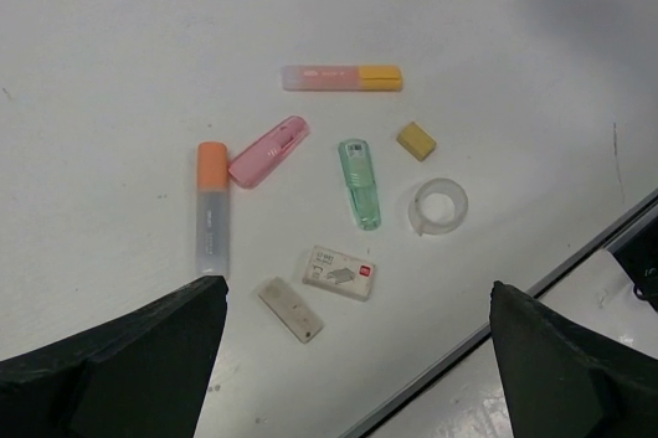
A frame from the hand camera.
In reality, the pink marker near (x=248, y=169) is 1.0 inches wide.
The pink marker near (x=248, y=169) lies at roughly 16.1 inches from the camera.
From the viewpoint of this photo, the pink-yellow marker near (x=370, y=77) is 18.4 inches away.
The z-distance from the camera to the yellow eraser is 18.1 inches.
